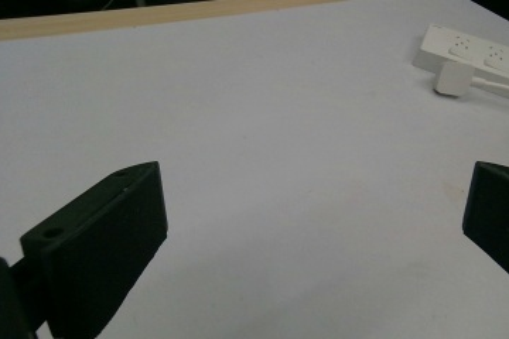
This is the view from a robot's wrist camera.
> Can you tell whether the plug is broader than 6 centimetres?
Nope.
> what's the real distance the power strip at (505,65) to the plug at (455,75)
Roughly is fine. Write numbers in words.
Nine centimetres.
